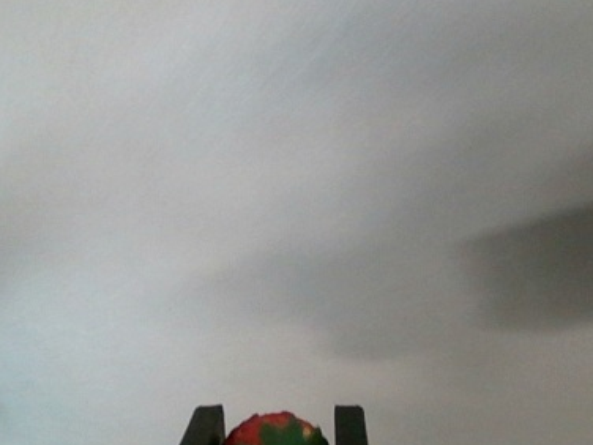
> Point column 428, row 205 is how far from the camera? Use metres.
roughly 0.19 m
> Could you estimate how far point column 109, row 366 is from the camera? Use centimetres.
roughly 35 cm
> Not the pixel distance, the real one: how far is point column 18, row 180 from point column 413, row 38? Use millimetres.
roughly 220 mm
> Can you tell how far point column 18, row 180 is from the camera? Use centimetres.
roughly 31 cm
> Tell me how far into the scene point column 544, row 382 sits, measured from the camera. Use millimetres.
roughly 201 mm
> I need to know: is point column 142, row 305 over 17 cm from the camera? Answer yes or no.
yes
